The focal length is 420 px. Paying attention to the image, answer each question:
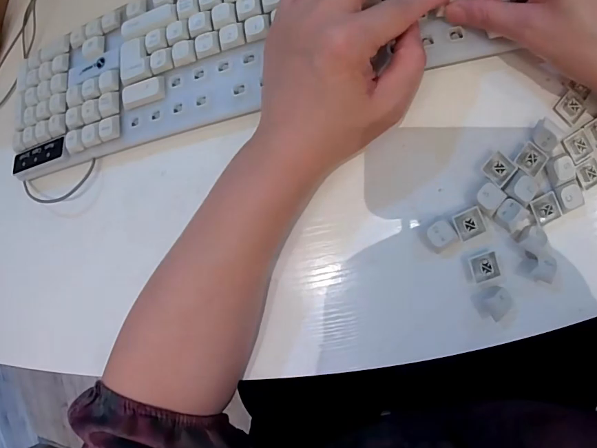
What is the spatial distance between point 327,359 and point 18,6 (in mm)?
488

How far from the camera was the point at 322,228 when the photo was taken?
0.870ft

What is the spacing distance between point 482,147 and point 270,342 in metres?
0.18

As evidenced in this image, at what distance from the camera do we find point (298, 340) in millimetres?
272

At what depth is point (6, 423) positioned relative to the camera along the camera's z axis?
54.49 inches

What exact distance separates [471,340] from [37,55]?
42.2cm

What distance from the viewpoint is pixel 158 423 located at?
0.23 metres

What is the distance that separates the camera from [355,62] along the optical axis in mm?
193

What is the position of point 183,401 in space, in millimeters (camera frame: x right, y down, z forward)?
(-71, 111, 240)

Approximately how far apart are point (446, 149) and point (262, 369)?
188mm

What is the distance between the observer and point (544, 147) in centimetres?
22.0

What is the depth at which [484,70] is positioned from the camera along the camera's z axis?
0.777ft

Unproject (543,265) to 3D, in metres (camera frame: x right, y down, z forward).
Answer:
(0.142, 0.029, 0.218)

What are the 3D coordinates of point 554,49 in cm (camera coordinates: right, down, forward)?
(13.3, -8.6, 17.5)

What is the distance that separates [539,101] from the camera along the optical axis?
8.99 inches

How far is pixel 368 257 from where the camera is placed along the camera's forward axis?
0.26 metres
